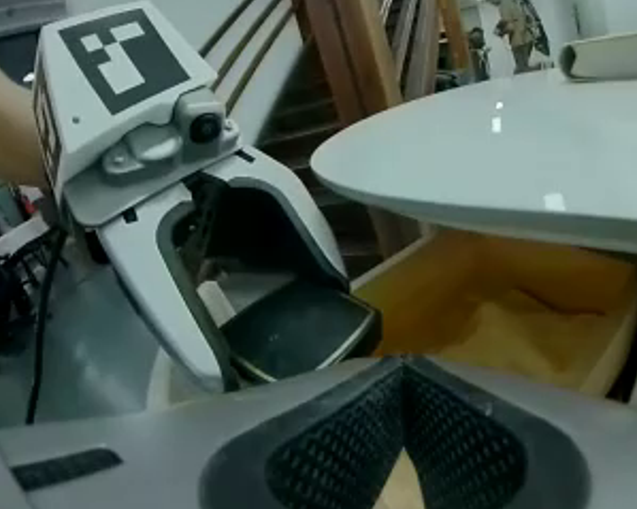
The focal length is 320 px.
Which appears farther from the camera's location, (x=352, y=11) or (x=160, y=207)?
(x=352, y=11)

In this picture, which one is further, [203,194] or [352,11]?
[352,11]

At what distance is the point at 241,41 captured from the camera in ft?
7.482

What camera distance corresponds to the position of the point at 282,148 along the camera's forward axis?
2276 mm

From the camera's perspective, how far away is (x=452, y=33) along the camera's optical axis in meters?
2.209

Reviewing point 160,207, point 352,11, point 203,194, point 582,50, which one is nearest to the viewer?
point 160,207

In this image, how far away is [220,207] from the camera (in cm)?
20.7

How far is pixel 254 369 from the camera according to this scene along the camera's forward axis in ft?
0.492

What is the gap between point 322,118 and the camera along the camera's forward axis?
2.234m

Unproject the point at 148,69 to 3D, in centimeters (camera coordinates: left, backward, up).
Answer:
(9.0, -14.3, 8.7)

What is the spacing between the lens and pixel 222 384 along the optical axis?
0.470 feet

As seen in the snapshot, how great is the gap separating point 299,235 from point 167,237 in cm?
7.3

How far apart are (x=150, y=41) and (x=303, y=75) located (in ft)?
9.311

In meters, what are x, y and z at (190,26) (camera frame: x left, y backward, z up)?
(0.997, -1.950, 1.540)

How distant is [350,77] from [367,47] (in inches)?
4.02

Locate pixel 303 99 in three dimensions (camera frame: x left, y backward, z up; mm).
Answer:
(162, -2406, 1224)

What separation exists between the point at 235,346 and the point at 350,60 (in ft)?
2.909

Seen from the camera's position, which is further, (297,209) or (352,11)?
(352,11)

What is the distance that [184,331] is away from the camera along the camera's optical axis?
0.475 feet

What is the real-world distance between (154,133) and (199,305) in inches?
3.42

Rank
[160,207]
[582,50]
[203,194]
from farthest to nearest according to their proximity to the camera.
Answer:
[582,50] > [203,194] > [160,207]

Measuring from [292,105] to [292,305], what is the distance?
8.575 feet

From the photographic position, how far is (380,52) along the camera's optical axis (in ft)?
2.609
